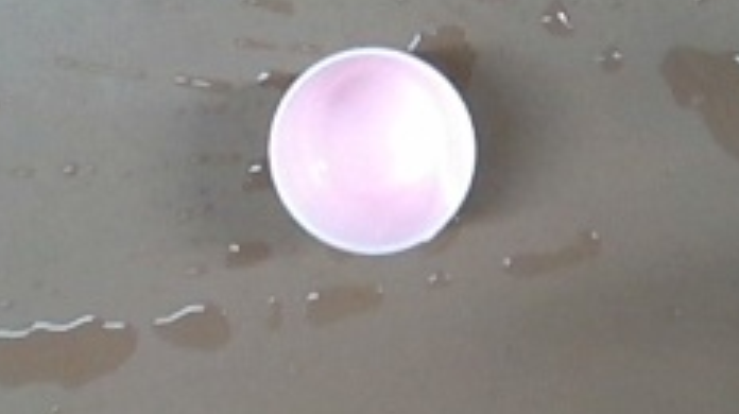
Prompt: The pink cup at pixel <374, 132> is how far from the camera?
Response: 499 millimetres, roughly.

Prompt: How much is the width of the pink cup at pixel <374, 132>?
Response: Roughly 79 millimetres.

